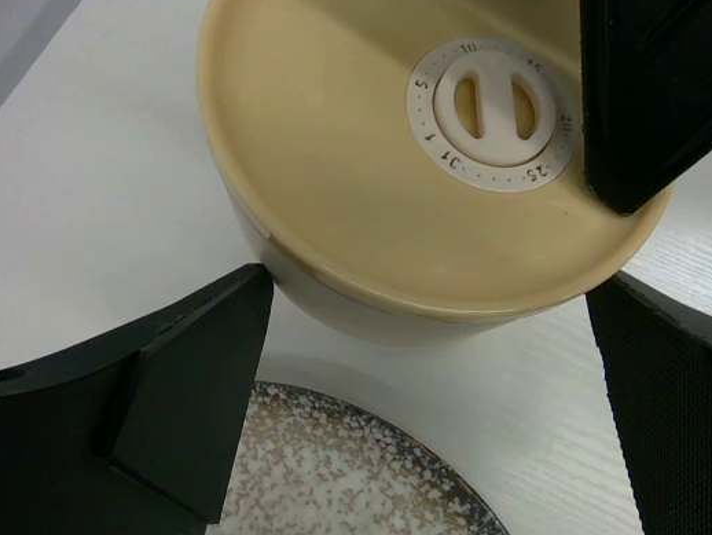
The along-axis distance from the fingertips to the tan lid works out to 4 cm.
